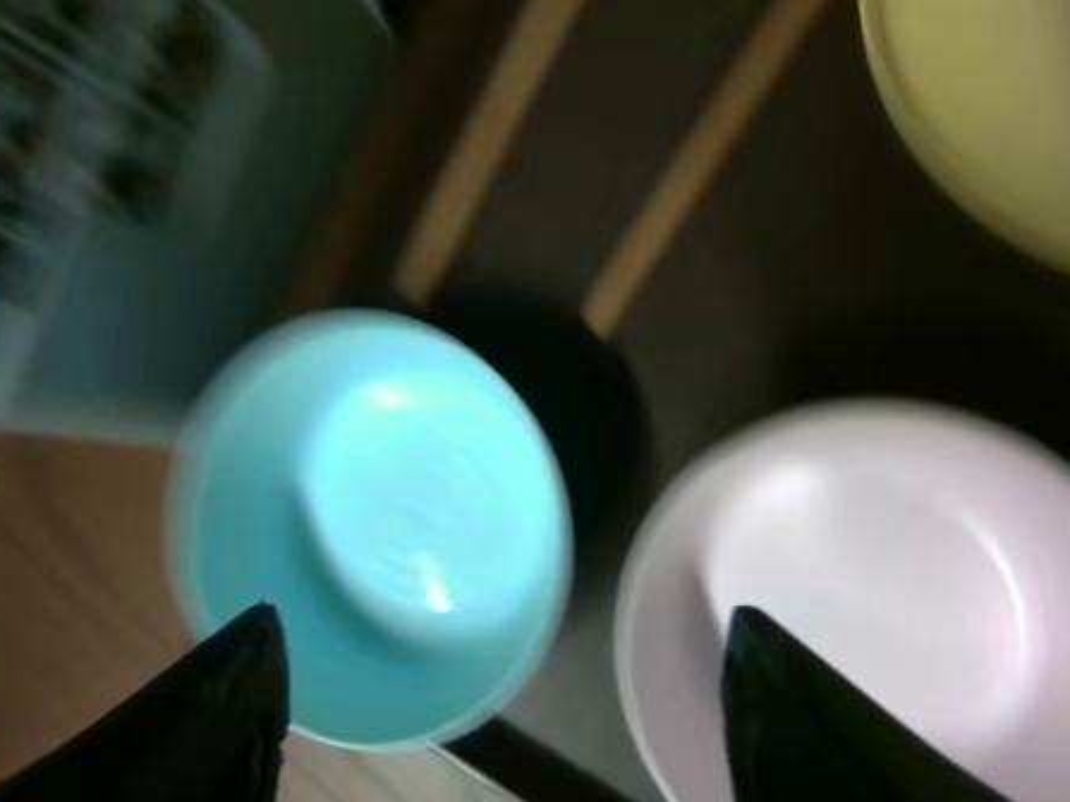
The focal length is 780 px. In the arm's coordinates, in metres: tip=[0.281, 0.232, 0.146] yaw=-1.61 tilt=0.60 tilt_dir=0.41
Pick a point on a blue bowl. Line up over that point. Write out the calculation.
Blue bowl: at (372, 515)
Going straight down, the gripper lands at: (617, 570)
Gap right in the picture ≈ -0.089 m
Gap up in the picture ≈ 0.010 m
Picture right, in the arm's axes = (cos(yaw), sin(yaw)) = (cos(-1.61), sin(-1.61)) = (-0.039, -0.999)
Picture up, in the arm's axes = (-sin(yaw), cos(yaw)) = (0.999, -0.039)
Move = gap right * picture right + gap up * picture up = -0.089 * (-0.039, -0.999) + 0.010 * (0.999, -0.039) = (0.013, 0.089) m
New position = tip + move = (0.281, 0.232) + (0.013, 0.089) = (0.294, 0.321) m
Distance to move = sqrt(0.013^2 + 0.089^2) = 0.090 m
Already lined up (within 0.02 m)? 0.090 >= 0.02, so no
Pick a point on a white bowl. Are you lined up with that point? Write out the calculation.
White bowl: at (882, 520)
Going straight down, the gripper lands at: (617, 570)
Gap right in the picture ≈ 0.069 m
Gap up in the picture ≈ 0.012 m
Picture right, in the arm's axes = (cos(yaw), sin(yaw)) = (cos(-1.61), sin(-1.61)) = (-0.039, -0.999)
Picture up, in the arm's axes = (-sin(yaw), cos(yaw)) = (0.999, -0.039)
Move = gap right * picture right + gap up * picture up = 0.069 * (-0.039, -0.999) + 0.012 * (0.999, -0.039) = (0.009, -0.069) m
New position = tip + move = (0.281, 0.232) + (0.009, -0.069) = (0.290, 0.163) m
Distance to move = sqrt(0.009^2 + (-0.069)^2) = 0.070 m
Lined up (within 0.02 m)? 0.070 >= 0.02, so no
